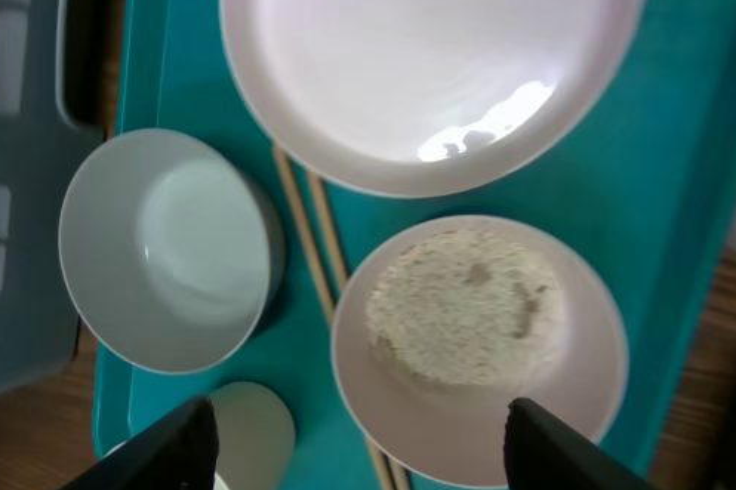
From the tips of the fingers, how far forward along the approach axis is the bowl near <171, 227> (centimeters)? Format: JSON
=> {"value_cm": 18.5}
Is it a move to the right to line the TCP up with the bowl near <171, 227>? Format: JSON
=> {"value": false}
